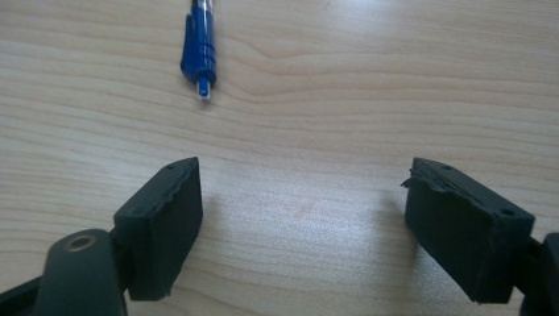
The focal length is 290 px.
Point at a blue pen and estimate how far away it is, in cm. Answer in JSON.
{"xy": [198, 52], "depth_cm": 13.3}
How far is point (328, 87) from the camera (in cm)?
13.6
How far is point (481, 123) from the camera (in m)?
0.13
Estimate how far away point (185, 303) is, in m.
0.10
